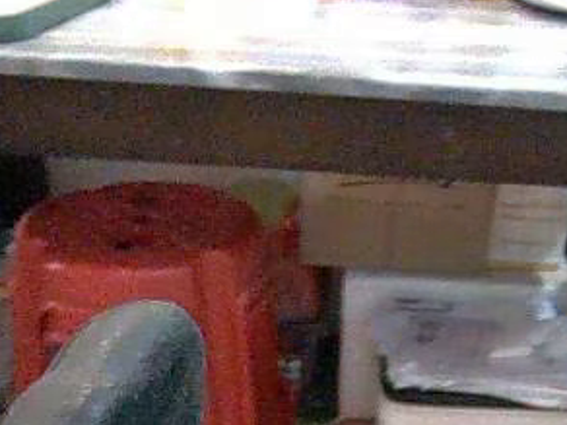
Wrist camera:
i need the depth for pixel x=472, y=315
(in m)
1.144

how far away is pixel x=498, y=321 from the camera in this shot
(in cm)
112.2

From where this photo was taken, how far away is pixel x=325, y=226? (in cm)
120.0

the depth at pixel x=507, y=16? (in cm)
98.0

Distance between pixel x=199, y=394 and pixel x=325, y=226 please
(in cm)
110.0

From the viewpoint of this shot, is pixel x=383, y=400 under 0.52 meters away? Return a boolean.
False

